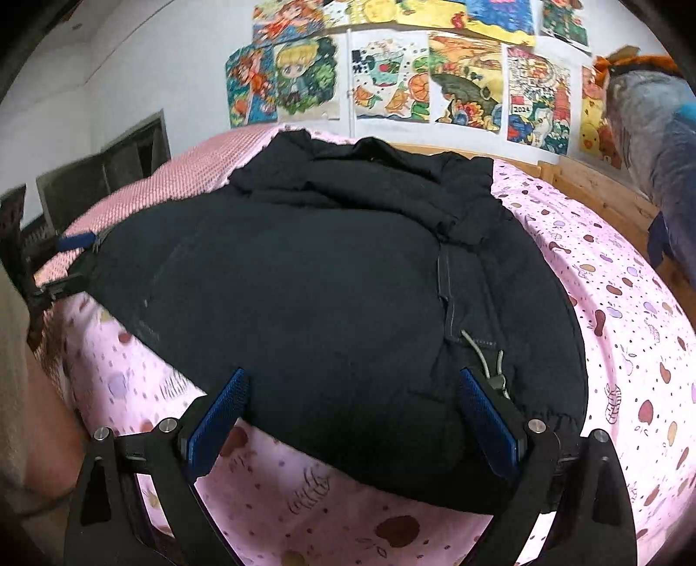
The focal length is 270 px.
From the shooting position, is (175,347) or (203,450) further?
(175,347)

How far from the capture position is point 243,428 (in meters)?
0.12

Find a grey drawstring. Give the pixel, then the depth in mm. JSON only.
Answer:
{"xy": [478, 350], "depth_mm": 126}

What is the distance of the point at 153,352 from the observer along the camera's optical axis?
145 mm

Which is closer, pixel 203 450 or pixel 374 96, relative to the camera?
pixel 203 450

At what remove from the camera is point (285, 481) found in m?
0.10

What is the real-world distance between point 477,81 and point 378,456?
39.62 inches

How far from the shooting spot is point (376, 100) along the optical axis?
74.8cm

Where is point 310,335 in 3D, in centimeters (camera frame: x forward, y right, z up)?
(13.9, -2.1, -2.2)

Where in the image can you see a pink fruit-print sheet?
(609, 304)

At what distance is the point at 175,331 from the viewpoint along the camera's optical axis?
5.70 inches

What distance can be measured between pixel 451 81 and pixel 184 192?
2.802ft

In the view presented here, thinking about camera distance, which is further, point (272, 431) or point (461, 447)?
point (272, 431)

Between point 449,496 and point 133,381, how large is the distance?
7.93 inches

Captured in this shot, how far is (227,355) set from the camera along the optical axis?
133 millimetres

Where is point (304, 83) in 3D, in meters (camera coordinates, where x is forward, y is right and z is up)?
(0.751, -0.167, 0.771)

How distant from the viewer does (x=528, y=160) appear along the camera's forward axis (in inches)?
27.80

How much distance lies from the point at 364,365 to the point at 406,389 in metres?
0.02

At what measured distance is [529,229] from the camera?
28.8 centimetres
